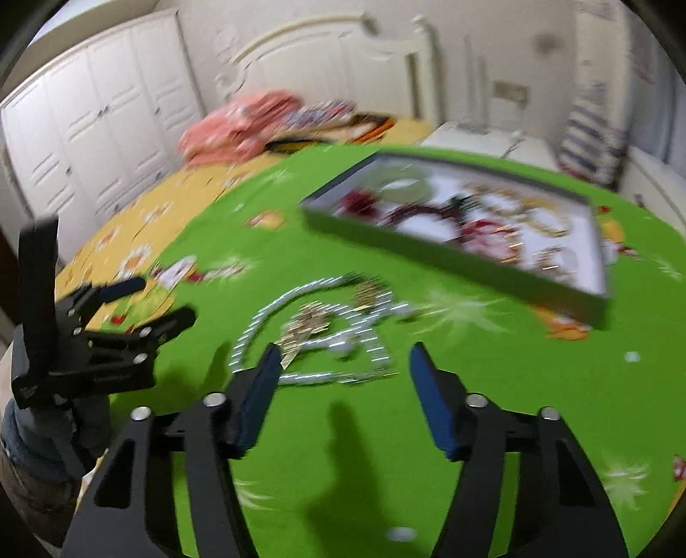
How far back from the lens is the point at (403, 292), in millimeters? About 199 millimeters.
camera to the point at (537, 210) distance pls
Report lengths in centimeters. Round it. Roughly 23 centimeters.
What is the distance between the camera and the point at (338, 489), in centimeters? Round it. It's roughly 11 centimeters from the lens.
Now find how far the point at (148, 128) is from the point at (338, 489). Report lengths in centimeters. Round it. The distance is about 244 centimeters.
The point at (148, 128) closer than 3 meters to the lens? Yep
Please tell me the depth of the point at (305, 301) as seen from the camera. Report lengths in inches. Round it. Depth: 8 inches.
